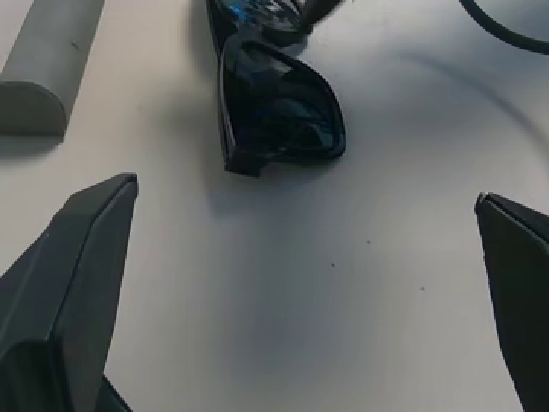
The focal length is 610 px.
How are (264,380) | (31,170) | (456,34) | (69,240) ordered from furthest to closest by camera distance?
(456,34) → (31,170) → (264,380) → (69,240)

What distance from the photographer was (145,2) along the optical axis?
311 millimetres

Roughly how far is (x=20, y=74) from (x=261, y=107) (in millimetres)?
95

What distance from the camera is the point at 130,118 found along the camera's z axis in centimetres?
25.3

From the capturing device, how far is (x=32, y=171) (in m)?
0.23

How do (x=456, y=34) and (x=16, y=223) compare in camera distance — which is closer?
(x=16, y=223)

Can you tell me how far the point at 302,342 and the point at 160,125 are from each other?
113 millimetres

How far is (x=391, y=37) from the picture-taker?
0.31m

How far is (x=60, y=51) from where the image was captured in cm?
24.4

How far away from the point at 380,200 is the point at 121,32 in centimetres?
15.6

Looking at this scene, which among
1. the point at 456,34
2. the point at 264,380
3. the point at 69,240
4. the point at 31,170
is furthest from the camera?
the point at 456,34

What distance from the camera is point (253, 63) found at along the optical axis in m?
0.26

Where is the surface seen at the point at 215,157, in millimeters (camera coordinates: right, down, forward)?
(-24, -20, 242)

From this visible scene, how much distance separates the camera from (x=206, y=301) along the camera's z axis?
19.9 cm

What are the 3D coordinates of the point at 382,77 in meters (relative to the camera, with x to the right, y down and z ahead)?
(0.051, -0.062, 0.285)

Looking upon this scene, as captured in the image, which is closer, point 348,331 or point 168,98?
point 348,331

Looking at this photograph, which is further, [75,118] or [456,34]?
[456,34]

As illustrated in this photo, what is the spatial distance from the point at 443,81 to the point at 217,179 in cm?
12.5

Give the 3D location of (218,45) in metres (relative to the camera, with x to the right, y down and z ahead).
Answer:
(-0.027, -0.076, 0.280)

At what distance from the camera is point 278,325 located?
19.6 centimetres

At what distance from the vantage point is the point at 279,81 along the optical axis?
25.7 cm

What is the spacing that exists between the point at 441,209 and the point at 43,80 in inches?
6.36

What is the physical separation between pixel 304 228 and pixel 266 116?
0.163 ft
